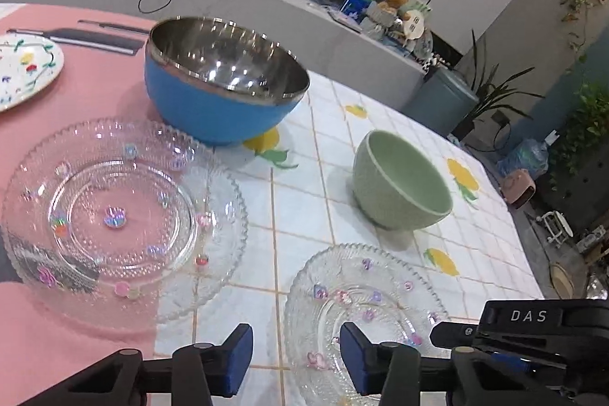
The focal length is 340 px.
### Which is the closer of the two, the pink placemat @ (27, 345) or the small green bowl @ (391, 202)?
Going with the pink placemat.

